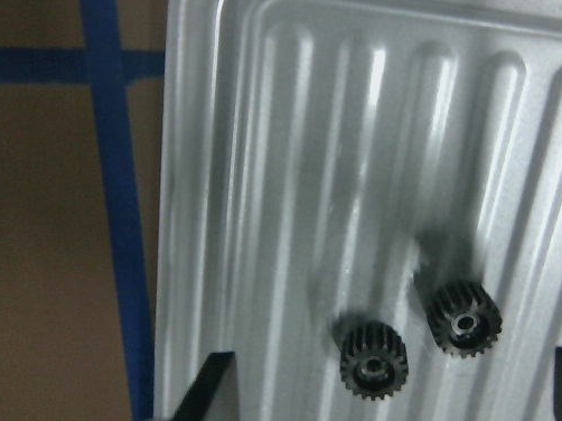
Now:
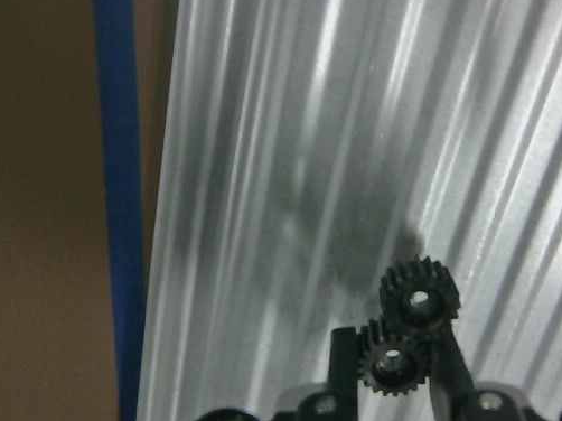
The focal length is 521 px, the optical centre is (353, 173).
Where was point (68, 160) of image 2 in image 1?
[80, 250]
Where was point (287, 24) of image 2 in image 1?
[261, 122]
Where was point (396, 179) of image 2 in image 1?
[372, 250]
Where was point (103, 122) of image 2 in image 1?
[108, 215]
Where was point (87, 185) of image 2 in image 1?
[98, 270]
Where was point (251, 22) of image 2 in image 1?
[229, 123]
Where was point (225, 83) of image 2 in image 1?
[211, 176]
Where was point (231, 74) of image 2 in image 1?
[215, 168]
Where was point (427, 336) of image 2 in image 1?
moved
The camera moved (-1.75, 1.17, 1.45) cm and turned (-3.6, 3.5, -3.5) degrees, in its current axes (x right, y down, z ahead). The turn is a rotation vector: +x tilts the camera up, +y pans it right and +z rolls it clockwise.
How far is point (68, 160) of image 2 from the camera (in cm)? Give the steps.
In image 1: (80, 250)
Lens distortion: small
Without the rotation = (80, 250) rotated by (3.6, -3.5, 3.5) degrees = (37, 201)
Shift in y = 201 − 160 = 41 px
Pixels from centre = 201 − 173 = 28 px
Depth = (focal length × move down − pixels from centre × move ahead) / shift = (521 × 1.17 − 28 × 1.45) / 41 = (609.57 − 40.6) / 41 = 568.97 / 41 = 13.9 cm
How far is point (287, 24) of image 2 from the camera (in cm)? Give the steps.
In image 1: (261, 122)
Lens distortion: small
Without the rotation = (261, 122) rotated by (3.6, -3.5, 3.5) degrees = (231, 81)
Shift in y = 81 − 24 = 57 px
Pixels from centre = 81 − 173 = -92 px
Depth = (focal length × move down − pixels from centre × move ahead) / shift = (521 × 1.17 − (-92) × 1.45) / 57 = (609.57 − (-133.4)) / 57 = 742.97 / 57 = 13.0 cm
